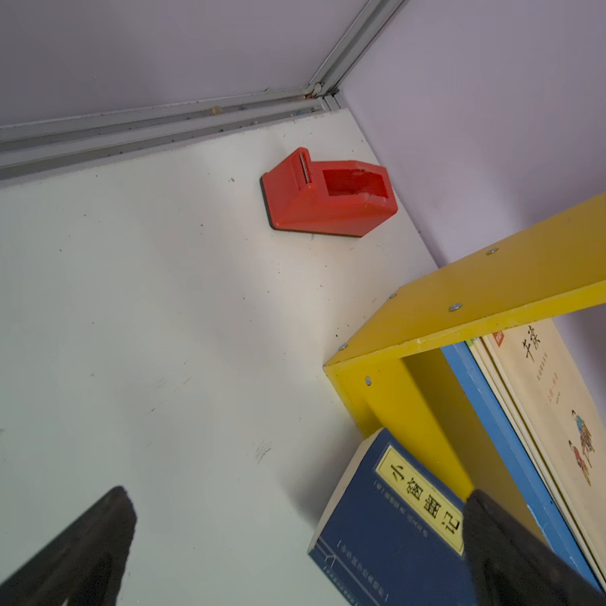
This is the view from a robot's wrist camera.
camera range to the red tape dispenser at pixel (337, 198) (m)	0.355
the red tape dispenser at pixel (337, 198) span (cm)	15.5
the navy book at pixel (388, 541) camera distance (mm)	254
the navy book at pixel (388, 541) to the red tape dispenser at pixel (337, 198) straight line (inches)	11.4
